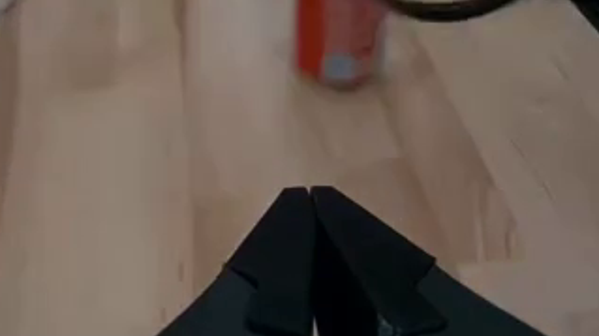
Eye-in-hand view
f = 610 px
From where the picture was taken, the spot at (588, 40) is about 0.495 meters away.
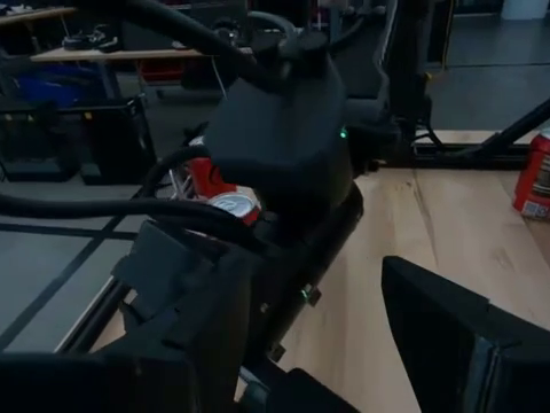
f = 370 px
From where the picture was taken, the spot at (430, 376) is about 0.077 meters away.
